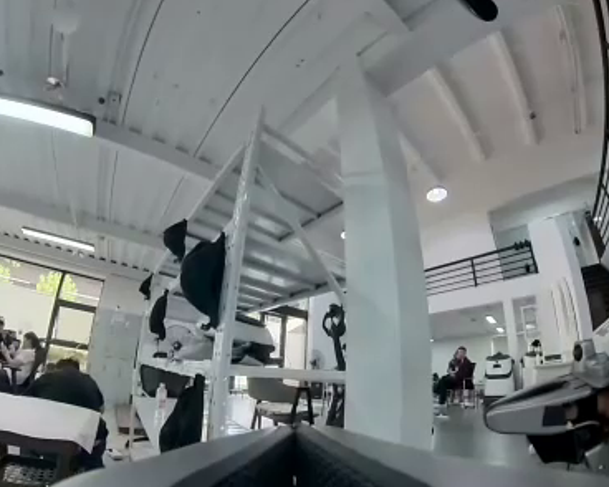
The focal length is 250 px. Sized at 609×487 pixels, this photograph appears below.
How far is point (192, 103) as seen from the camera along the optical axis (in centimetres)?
194.7

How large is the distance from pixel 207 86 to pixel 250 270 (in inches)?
64.47

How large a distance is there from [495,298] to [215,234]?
6.292 meters

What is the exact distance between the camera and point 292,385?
1547mm

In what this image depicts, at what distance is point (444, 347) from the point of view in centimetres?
598.6

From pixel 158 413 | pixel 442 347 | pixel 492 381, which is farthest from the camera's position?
pixel 442 347

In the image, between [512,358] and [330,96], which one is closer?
[330,96]

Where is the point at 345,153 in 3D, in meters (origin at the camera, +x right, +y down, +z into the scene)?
(0.200, -0.454, 1.261)

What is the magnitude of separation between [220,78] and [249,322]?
1.830m

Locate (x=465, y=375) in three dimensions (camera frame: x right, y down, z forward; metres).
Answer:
(3.605, 2.692, 4.428)

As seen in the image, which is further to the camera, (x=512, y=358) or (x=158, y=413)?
(x=512, y=358)

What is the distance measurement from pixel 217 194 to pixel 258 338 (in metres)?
0.791

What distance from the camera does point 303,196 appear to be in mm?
1339

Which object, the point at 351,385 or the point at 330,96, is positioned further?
the point at 330,96

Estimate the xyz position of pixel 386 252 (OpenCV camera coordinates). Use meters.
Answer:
(0.283, 0.026, 0.856)

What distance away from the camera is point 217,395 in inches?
19.84

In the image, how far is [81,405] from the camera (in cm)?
110.2

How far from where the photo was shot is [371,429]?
1.997ft

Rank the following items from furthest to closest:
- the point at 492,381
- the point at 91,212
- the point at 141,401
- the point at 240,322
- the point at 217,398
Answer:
the point at 492,381 > the point at 91,212 > the point at 141,401 > the point at 240,322 > the point at 217,398

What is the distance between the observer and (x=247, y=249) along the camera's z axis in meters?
0.903

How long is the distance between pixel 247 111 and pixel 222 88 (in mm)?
283

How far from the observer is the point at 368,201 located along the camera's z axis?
101.6 cm

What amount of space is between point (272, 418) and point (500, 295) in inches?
237.76
